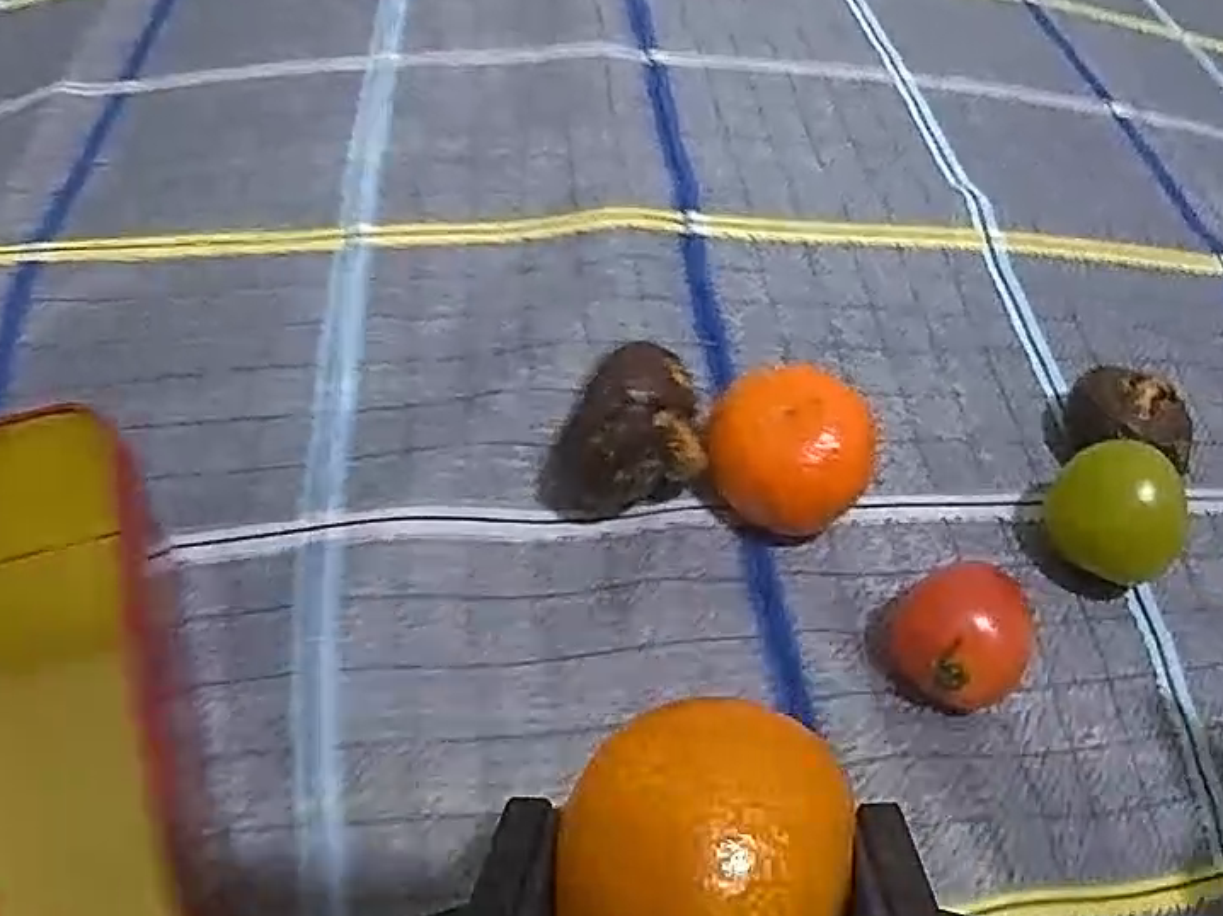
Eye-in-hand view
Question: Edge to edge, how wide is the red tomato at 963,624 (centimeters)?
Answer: 3.2 cm

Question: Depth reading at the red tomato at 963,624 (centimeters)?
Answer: 21.7 cm

